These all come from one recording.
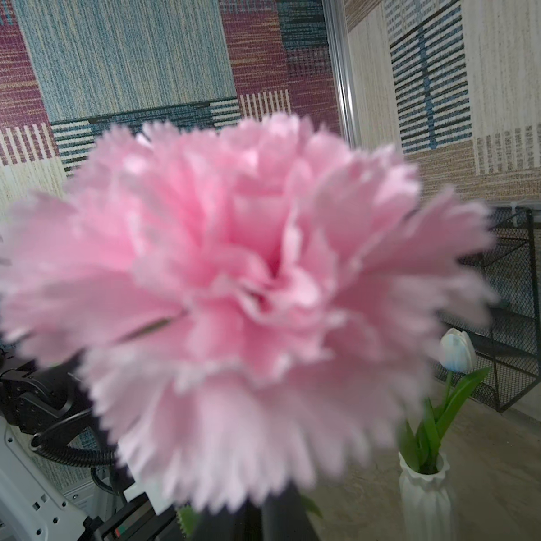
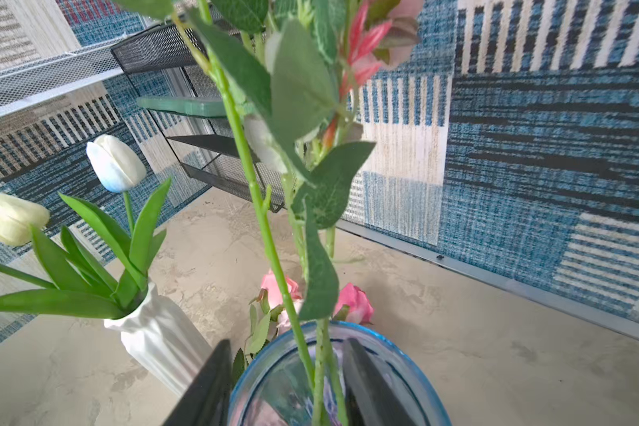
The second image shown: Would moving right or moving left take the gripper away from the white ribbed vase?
right
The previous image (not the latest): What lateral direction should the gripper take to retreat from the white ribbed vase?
left
